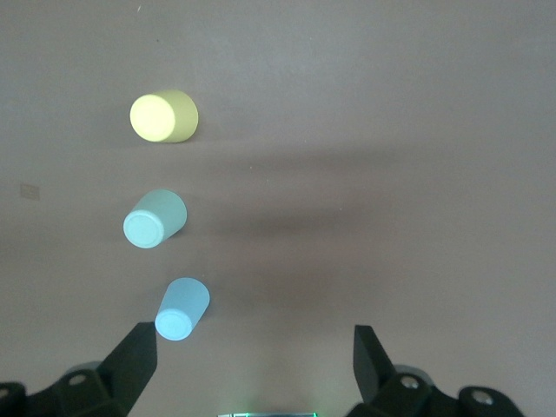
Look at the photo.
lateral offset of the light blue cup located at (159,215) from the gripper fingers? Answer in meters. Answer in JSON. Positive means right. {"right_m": -0.151}
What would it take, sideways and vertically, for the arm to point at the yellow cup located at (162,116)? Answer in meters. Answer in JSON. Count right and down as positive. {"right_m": -0.131, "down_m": -0.144}
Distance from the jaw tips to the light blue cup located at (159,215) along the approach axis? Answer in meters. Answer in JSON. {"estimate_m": 0.300}
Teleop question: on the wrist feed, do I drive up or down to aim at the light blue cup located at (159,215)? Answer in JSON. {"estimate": "up"}
